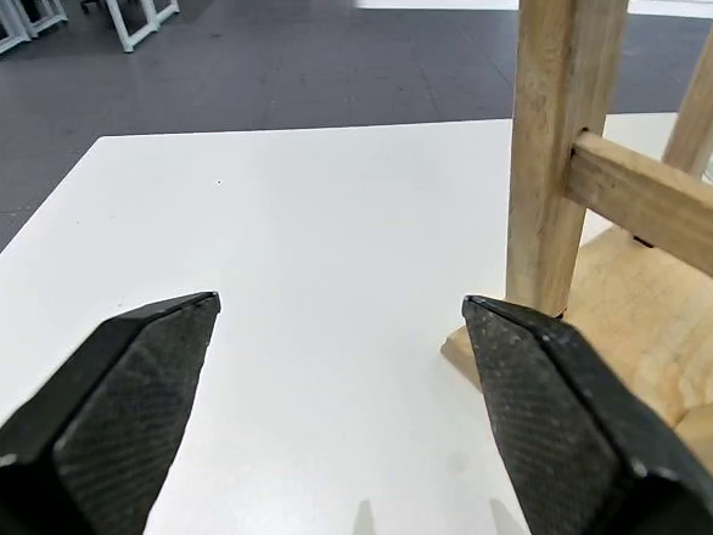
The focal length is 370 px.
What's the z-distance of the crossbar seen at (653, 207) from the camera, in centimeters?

Approximately 13.3 cm.

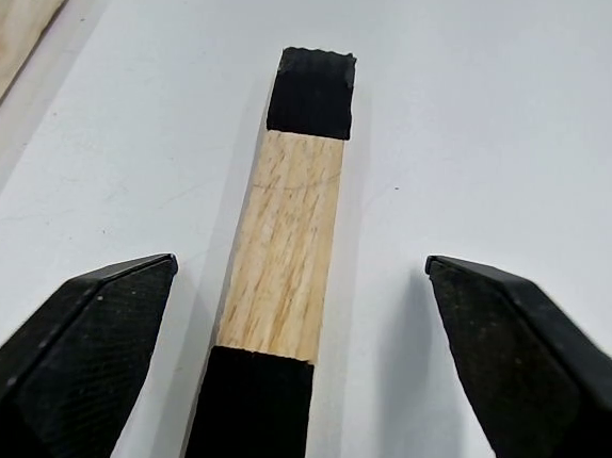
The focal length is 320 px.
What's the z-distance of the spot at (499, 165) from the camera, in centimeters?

Approximately 12.7 cm.

